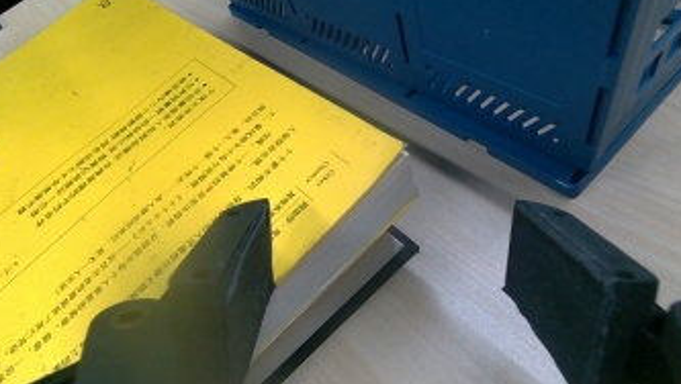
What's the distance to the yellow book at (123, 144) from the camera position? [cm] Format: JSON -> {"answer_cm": 16.6}
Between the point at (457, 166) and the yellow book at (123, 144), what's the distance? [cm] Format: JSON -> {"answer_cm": 12.9}
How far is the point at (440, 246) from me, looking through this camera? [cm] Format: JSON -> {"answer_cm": 16.4}
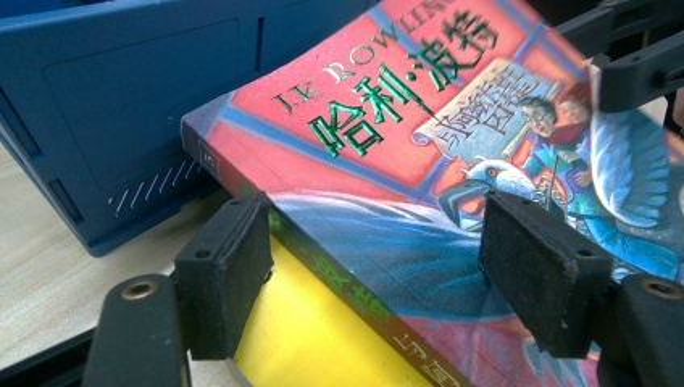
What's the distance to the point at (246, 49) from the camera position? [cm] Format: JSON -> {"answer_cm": 13.7}
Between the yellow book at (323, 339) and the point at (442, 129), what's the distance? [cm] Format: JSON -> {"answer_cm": 9.1}
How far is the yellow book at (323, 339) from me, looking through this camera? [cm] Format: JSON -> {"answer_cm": 10.1}
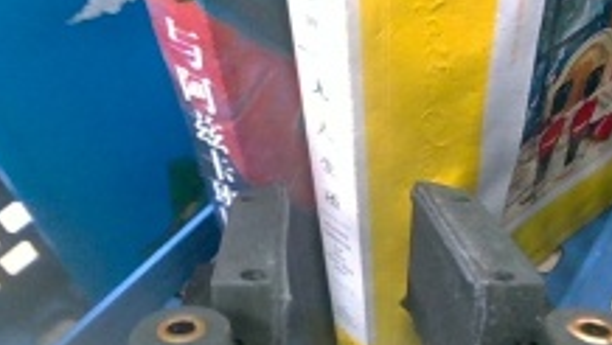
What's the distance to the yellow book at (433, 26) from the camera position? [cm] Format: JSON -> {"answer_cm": 11.1}
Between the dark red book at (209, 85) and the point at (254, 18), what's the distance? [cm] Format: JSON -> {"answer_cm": 1.4}
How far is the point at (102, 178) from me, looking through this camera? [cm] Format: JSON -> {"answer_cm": 18.6}
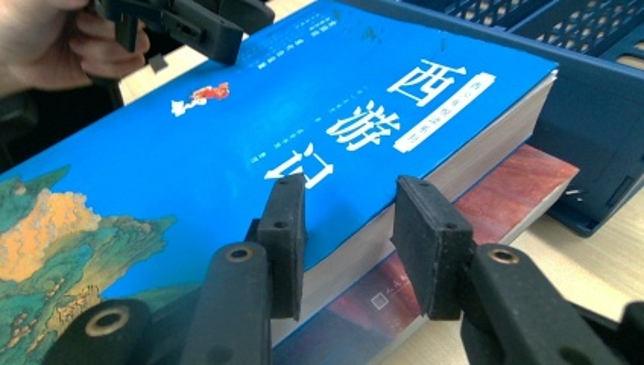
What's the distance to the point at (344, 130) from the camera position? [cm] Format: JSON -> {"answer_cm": 12.5}
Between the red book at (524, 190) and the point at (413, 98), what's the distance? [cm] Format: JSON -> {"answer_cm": 5.9}
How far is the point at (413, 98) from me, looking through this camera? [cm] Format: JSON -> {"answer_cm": 12.4}
